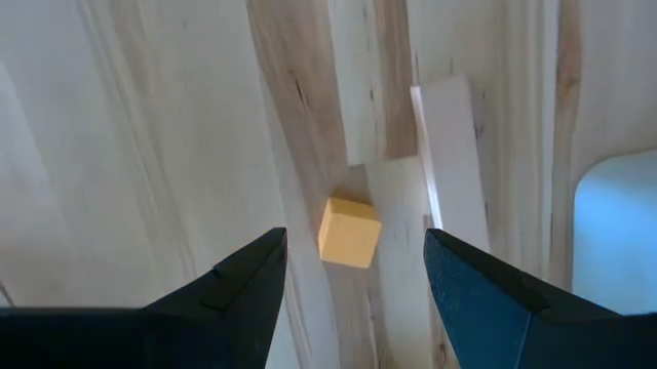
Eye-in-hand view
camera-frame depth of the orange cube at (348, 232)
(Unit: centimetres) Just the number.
19.0

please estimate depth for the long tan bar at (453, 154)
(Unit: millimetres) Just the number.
203

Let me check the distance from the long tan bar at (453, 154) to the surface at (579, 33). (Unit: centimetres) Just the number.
10.4

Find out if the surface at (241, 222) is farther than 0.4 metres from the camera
No.

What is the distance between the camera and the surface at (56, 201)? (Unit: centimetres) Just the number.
20.1

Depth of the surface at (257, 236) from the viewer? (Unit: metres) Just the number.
0.216

